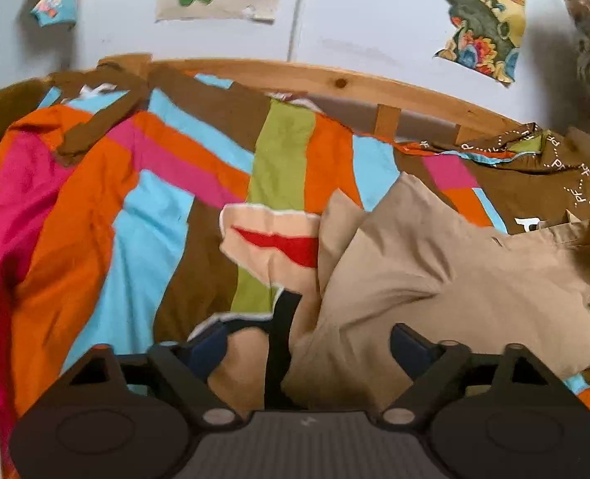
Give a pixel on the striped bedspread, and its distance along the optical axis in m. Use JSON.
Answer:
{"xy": [149, 198], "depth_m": 0.242}

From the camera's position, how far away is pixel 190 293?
0.211 metres

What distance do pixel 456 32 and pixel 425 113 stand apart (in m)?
0.236

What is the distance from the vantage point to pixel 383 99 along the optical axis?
1.742ft

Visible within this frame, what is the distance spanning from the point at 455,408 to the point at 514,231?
0.472 meters

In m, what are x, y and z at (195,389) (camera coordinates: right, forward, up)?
(-0.026, 0.068, -0.037)

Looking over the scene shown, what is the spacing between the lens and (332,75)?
505 mm

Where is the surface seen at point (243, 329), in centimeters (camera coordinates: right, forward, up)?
(-4.0, 22.7, -6.9)

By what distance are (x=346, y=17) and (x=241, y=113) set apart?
0.350 m

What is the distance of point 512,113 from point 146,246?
837 mm

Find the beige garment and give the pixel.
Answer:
[430, 264]

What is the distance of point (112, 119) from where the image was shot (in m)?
0.261

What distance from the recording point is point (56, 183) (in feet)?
0.660

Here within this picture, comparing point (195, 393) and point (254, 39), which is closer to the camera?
point (195, 393)

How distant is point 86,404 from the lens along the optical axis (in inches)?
2.07

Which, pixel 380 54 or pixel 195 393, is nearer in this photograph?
pixel 195 393

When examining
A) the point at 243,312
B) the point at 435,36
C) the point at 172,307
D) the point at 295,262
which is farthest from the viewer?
the point at 435,36

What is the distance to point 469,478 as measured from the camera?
3.4 cm

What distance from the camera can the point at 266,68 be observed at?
1.616ft

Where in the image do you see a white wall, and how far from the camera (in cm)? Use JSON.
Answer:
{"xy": [368, 20], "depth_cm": 50.0}
